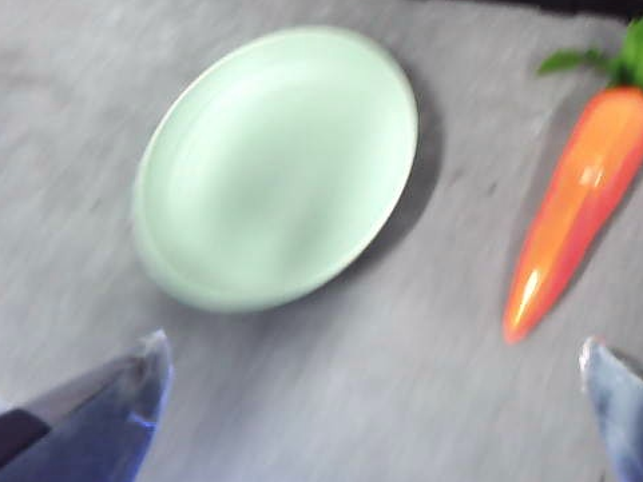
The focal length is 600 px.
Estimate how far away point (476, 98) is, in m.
0.39
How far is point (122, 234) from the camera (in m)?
0.44
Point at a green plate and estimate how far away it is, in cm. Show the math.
Location: (273, 170)
Endpoints: (159, 285), (388, 56)
Span in pixels = √((388 - 159)² + (285 - 56)²) = 324 px
True span ≈ 20.9 cm
Distance = focal length × true span / span in pixels = 600 × 20.9 / 324 = 38.7 cm
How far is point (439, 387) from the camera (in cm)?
32.5
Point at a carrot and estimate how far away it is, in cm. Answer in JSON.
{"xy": [612, 136], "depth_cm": 31.1}
